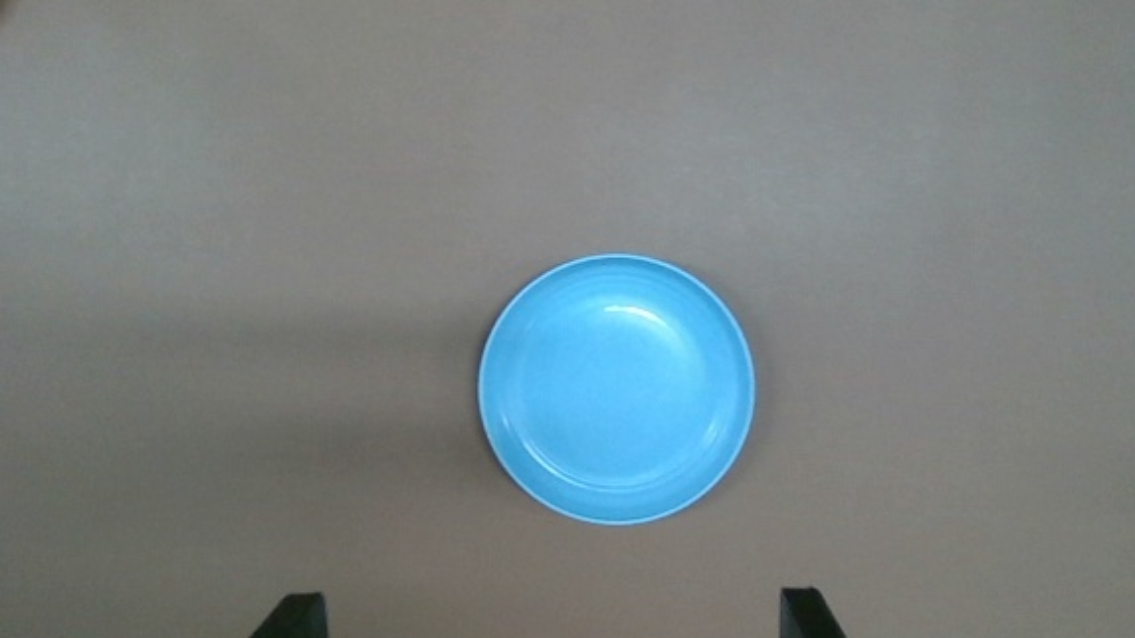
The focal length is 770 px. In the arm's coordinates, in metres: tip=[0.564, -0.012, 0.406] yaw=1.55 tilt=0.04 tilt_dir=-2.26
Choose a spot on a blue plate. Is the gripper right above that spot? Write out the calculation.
Blue plate: pixel (617, 379)
Spot straight below the gripper: (604, 353)
Error right in the picture ~ 0.008 m
Error up in the picture ~ -0.020 m
Picture right, in the arm's axes = (cos(yaw), sin(yaw)) = (cos(1.55), sin(1.55)) = (0.021, 1.000)
Picture up, in the arm's axes = (-sin(yaw), cos(yaw)) = (-1.000, 0.021)
Move = error right * picture right + error up * picture up = 0.008 * (0.021, 1.000) + (-0.020) * (-1.000, 0.021) = (0.020, 0.008) m
New position = tip + move = (0.564, -0.012) + (0.020, 0.008) = (0.584, -0.004) m
Distance to move = sqrt(0.020**2 + 0.008**2) = 0.022 m
Lined up (within 0.02 m)? 0.022 >= 0.02, so no
